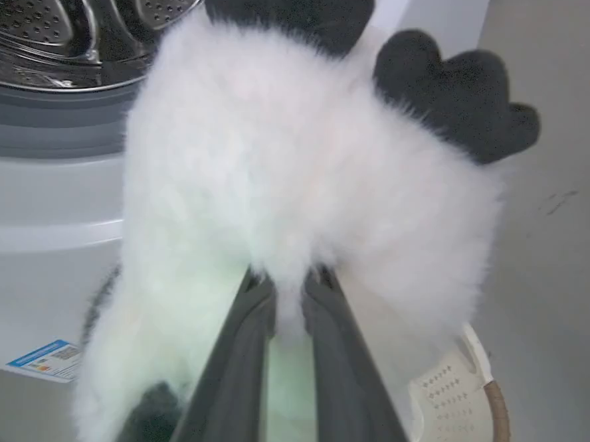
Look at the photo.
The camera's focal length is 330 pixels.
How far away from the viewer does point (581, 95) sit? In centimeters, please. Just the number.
63.7
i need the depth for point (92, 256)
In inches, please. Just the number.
11.4
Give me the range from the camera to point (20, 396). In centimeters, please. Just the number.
47.4
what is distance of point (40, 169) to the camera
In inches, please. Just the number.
9.2
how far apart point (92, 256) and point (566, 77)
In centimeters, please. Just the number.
92.1
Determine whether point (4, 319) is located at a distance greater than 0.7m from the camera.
no
